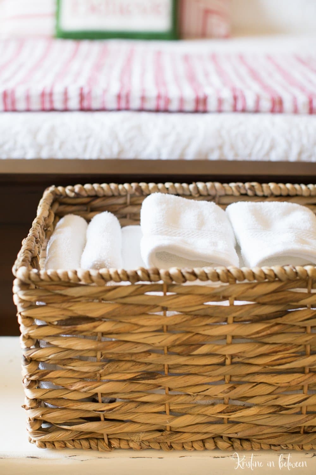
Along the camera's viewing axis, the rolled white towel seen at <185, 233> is 84.5cm out.
